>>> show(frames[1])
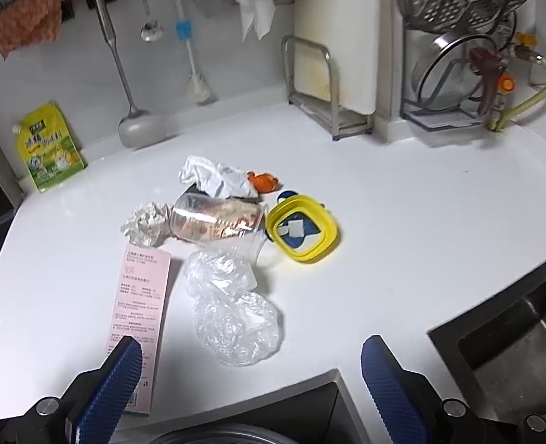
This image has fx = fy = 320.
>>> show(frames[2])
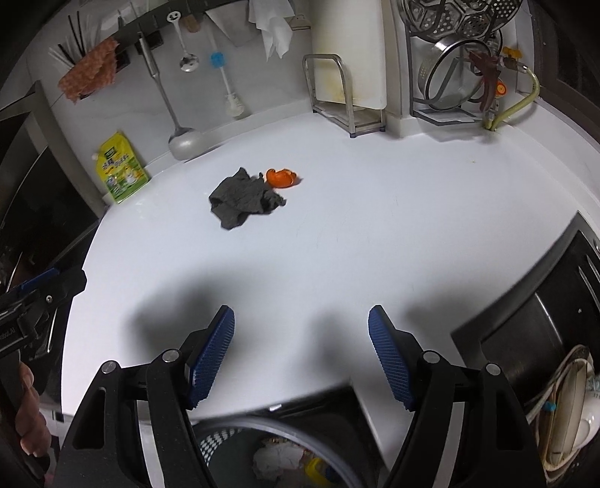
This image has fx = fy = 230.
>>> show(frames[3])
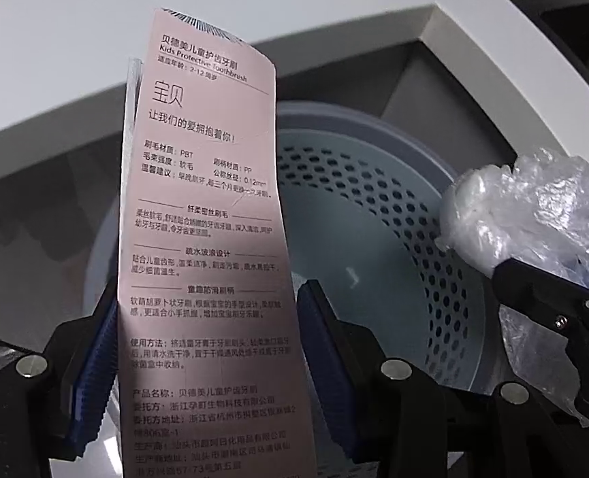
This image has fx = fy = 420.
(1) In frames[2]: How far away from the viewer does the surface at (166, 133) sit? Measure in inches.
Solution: 17.9 in
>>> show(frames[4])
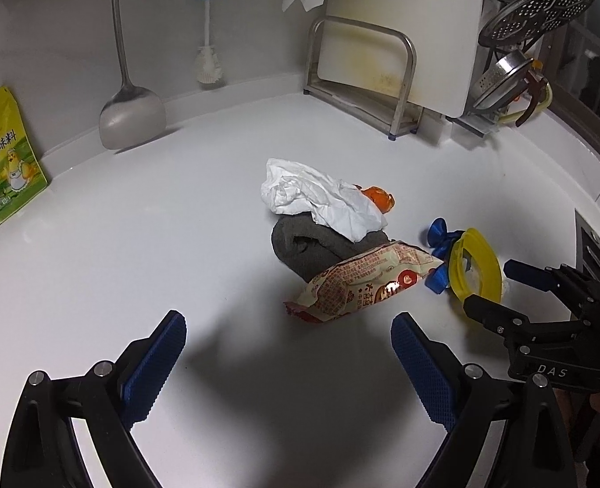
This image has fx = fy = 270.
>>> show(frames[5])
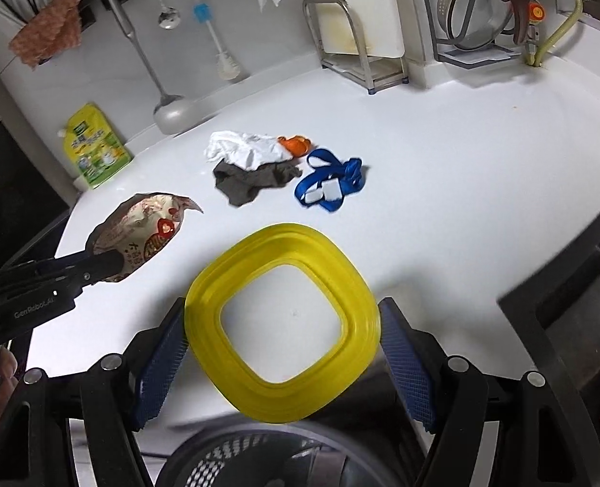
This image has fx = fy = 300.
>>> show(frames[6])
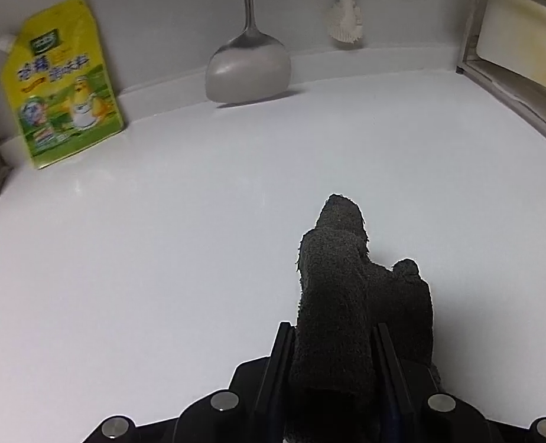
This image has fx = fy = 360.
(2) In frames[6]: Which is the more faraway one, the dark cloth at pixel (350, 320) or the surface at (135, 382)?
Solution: The surface at (135, 382)
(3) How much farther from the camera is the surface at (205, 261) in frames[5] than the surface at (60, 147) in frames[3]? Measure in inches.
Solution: 4.3 in
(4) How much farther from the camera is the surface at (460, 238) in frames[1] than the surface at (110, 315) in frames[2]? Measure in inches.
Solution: 3.9 in
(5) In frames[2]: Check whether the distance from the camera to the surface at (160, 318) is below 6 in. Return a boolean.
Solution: False
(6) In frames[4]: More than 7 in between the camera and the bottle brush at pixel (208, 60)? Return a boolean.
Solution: True
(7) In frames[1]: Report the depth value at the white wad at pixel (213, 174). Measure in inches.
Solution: 16.6 in
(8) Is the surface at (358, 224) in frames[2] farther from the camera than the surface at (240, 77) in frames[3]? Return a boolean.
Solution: True
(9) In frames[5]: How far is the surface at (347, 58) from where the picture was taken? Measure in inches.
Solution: 19.3 in
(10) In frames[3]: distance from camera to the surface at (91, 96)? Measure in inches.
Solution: 6.8 in
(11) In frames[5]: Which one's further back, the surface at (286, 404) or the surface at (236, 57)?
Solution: The surface at (236, 57)
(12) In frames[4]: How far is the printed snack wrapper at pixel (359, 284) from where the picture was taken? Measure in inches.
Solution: 7.1 in
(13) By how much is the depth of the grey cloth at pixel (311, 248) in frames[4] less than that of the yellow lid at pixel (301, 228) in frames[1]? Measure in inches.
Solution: 7.0 in
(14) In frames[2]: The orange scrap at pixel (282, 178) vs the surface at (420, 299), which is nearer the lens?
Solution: The surface at (420, 299)
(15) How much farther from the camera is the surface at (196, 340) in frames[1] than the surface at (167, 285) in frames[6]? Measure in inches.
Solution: 1.6 in
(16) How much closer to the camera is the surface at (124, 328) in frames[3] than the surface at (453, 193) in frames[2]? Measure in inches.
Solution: 6.4 in
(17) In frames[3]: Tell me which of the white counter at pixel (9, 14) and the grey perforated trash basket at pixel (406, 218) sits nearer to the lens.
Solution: The white counter
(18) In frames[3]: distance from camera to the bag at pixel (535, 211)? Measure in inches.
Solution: 5.8 in
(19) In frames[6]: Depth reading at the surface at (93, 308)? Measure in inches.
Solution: 9.4 in
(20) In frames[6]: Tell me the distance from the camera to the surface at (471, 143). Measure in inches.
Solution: 13.4 in
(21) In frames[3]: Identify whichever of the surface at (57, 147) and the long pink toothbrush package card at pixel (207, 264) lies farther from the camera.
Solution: The surface at (57, 147)
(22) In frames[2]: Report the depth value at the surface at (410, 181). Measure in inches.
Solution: 11.3 in
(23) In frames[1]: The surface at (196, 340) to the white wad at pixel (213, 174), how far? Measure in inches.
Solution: 8.8 in
